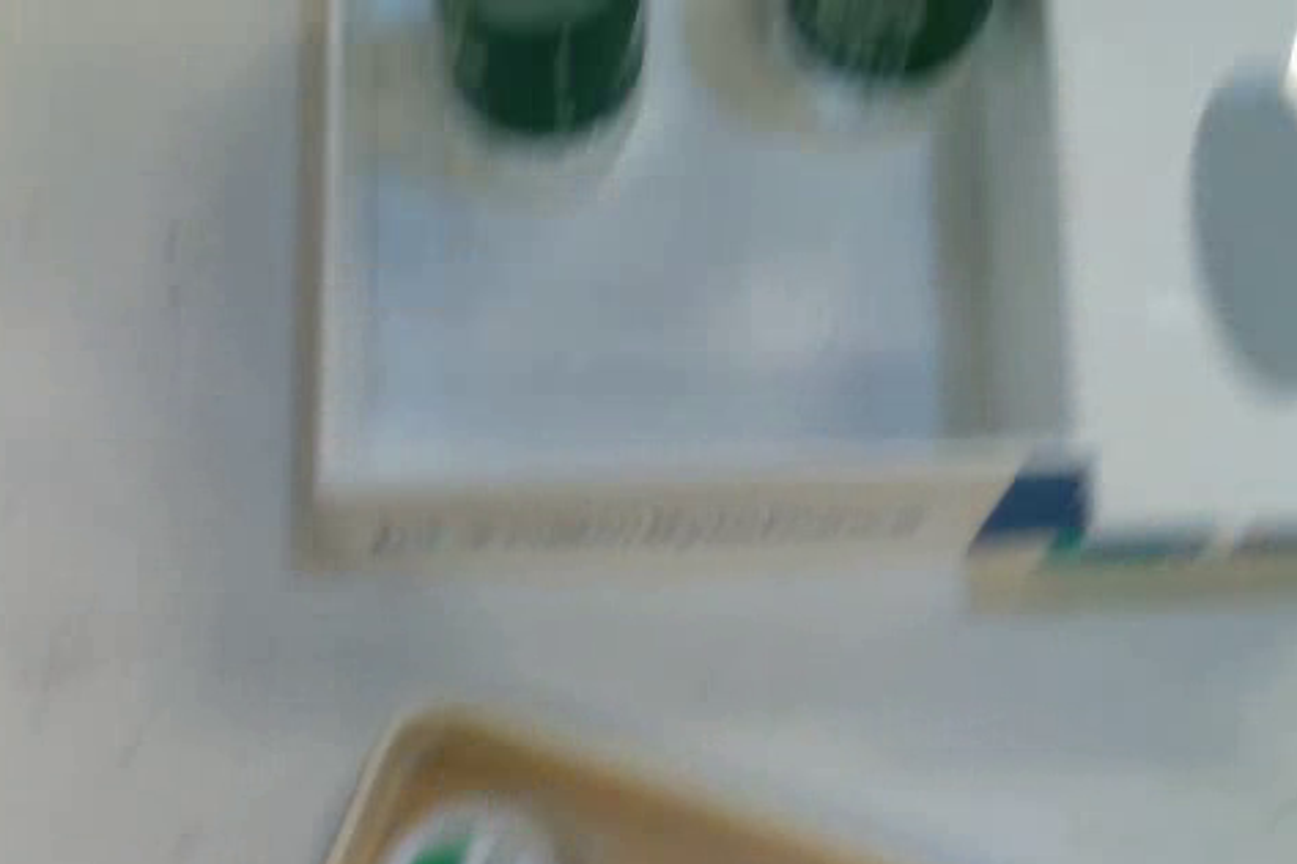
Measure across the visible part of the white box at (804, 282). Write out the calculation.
True size ≈ 23.4 cm
Endpoints: (311, 282), (1205, 282)
Size in pixels = 1205 - 311 = 894 px
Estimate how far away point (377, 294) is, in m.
0.52
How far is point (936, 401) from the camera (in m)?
0.50
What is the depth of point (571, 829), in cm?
47.3
